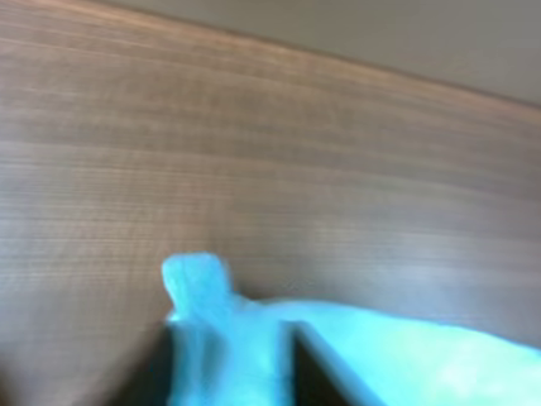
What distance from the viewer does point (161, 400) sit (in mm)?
82

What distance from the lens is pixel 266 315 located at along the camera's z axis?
26.3 centimetres

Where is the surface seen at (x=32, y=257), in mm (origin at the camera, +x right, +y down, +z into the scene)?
(-132, 30, 217)

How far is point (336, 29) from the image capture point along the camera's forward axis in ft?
0.970

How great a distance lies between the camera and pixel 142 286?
238mm

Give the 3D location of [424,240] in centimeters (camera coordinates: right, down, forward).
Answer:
(11.9, 3.0, 33.3)

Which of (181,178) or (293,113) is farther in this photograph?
(293,113)

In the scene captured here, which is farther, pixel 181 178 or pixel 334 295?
pixel 334 295

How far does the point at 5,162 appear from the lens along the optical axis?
0.721 ft

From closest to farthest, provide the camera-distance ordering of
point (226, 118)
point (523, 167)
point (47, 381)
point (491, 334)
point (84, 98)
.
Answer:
point (47, 381)
point (84, 98)
point (226, 118)
point (491, 334)
point (523, 167)

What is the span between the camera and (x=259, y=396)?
24.1 cm

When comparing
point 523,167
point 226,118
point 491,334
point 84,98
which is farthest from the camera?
point 523,167

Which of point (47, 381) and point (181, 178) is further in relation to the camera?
point (181, 178)

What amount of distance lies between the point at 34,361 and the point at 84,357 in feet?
0.082

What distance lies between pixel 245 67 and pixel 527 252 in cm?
29.2

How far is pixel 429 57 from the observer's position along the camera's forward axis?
0.335 m

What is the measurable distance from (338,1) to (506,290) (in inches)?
10.59

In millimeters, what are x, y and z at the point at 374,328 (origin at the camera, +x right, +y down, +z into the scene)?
(72, 88, 296)

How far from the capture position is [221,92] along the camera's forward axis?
0.285 m

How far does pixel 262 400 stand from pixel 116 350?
8.9cm

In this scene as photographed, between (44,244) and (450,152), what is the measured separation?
323 millimetres

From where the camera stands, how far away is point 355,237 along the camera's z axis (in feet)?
1.007

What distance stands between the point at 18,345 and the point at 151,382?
0.179 m
